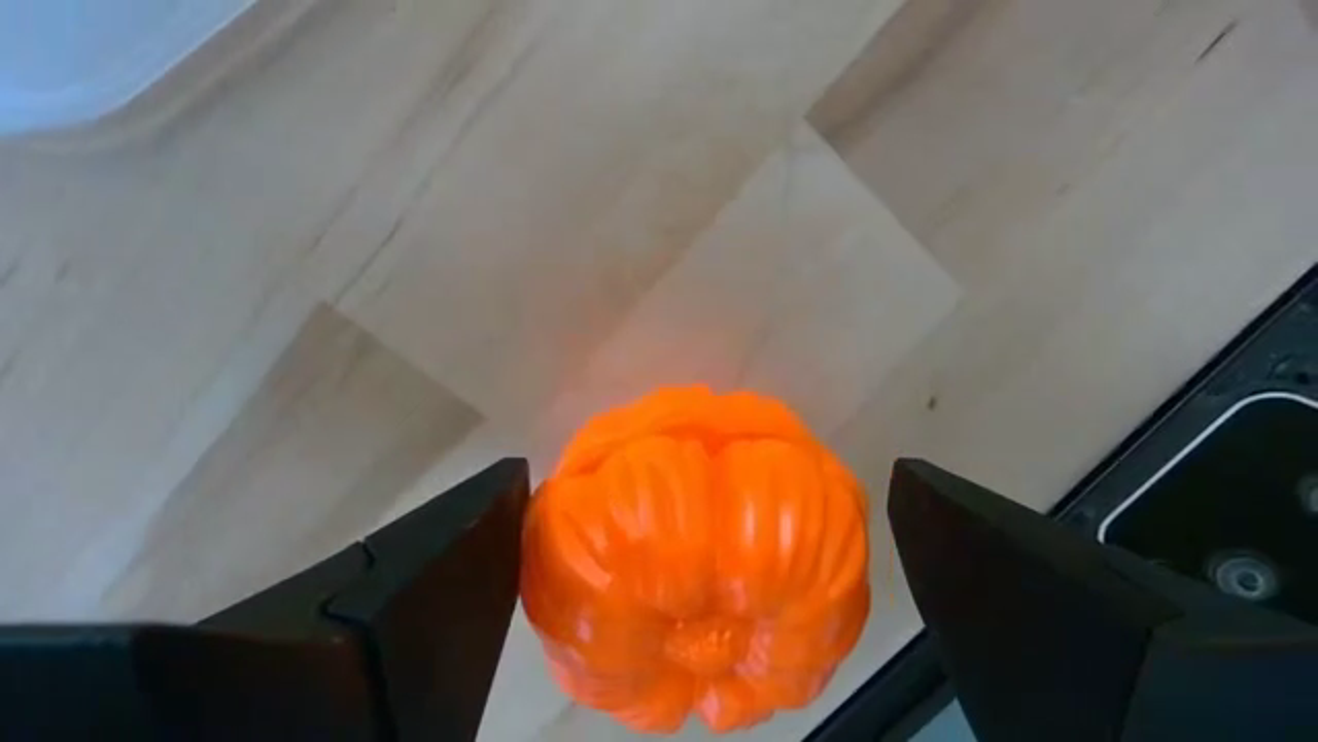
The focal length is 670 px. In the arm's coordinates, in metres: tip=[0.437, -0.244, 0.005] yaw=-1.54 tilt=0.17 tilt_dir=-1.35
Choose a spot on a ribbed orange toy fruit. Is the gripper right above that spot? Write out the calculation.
Ribbed orange toy fruit: pixel (697, 547)
Going straight down, the gripper lands at: (726, 494)
Offset right in the picture ≈ -0.009 m
Offset up in the picture ≈ 0.005 m (as if seen from straight overhead; perspective puts the point's pixel below the landing spot)
Picture right, in the arm's axes = (cos(yaw), sin(yaw)) = (cos(-1.54), sin(-1.54)) = (0.031, -1.000)
Picture up, in the arm's axes = (-sin(yaw), cos(yaw)) = (1.000, 0.031)
Move = offset right × picture right + offset up × picture up = -0.009 × (0.031, -1.000) + 0.005 × (1.000, 0.031) = (0.005, 0.009) m
Goal = tip + move = (0.437, -0.244) + (0.005, 0.009) = (0.442, -0.235) m
Distance to move = √(0.005² + 0.009²) = 0.010 m
Lined up (within 0.02 m)? 0.010 < 0.02, so yes
